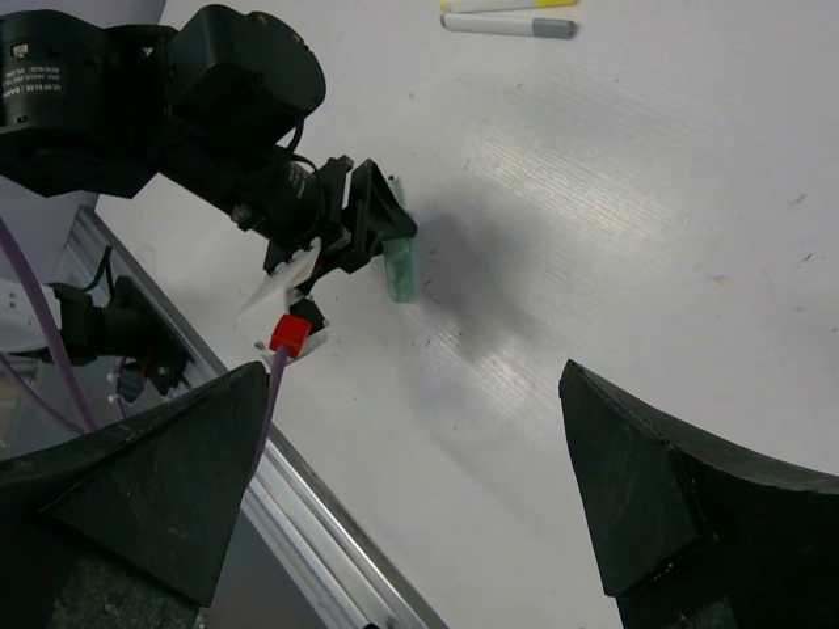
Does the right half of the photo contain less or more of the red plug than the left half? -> less
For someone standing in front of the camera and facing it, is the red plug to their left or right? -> right
